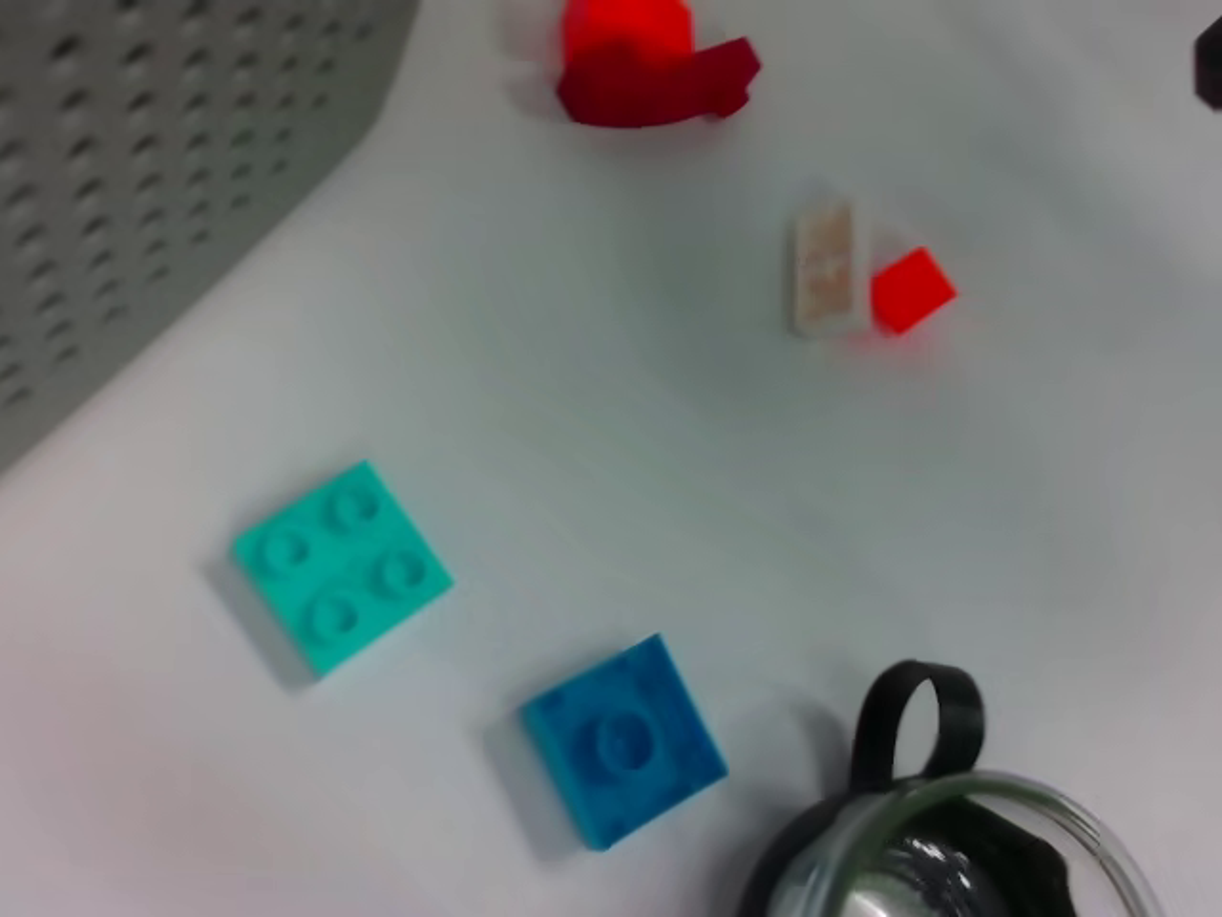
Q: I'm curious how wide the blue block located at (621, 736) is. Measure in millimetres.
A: around 32 millimeters
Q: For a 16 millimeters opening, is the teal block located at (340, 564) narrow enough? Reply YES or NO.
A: NO
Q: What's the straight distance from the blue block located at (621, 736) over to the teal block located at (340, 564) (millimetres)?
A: around 65 millimeters
